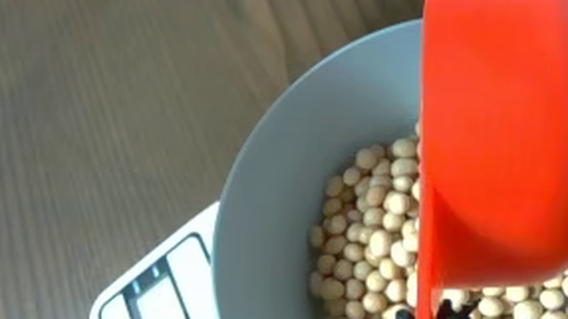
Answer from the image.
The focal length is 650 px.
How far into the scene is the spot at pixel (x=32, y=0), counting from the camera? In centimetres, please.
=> 41.2 centimetres
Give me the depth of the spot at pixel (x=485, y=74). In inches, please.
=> 3.5 inches
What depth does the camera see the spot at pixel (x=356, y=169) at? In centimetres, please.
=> 20.9 centimetres
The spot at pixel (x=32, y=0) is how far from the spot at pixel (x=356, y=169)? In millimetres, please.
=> 281 millimetres
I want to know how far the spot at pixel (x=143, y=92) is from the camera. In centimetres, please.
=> 34.0 centimetres
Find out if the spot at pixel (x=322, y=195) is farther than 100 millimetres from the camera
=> yep
